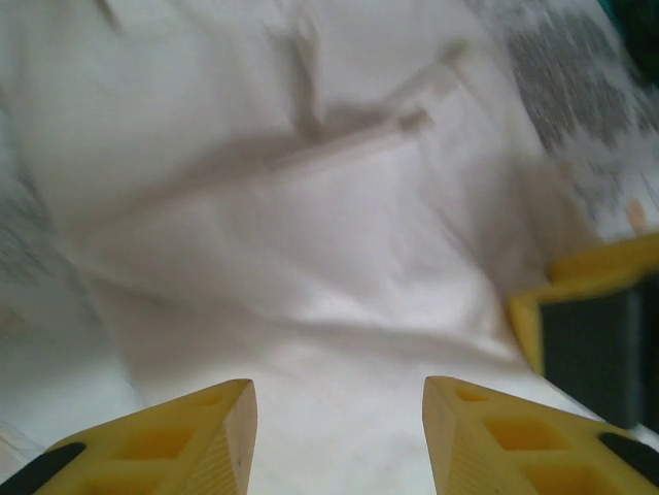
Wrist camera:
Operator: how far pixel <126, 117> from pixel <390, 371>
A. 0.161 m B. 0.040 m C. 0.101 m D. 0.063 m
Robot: A.
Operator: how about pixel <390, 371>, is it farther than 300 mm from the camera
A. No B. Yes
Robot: A.
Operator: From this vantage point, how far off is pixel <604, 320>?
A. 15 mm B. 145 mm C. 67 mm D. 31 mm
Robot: B.
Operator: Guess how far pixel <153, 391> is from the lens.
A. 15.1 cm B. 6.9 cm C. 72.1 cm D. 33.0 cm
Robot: A.
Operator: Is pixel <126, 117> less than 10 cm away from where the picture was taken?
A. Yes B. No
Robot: B.
